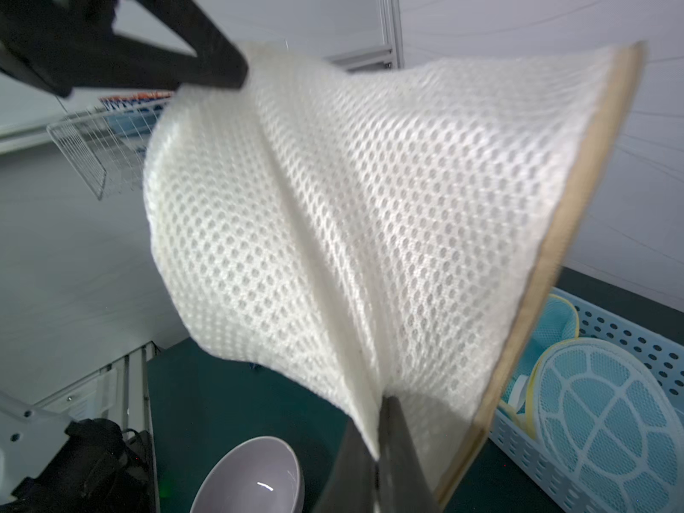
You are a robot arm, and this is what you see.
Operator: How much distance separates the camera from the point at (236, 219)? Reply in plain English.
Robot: Depth: 4.7 inches.
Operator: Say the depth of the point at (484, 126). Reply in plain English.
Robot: 3.1 inches from the camera.
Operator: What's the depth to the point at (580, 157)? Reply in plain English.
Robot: 2.4 inches.
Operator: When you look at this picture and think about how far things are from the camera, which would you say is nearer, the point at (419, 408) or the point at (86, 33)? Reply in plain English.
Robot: The point at (419, 408), I think.
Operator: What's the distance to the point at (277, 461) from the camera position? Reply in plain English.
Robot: Estimated at 14.8 inches.
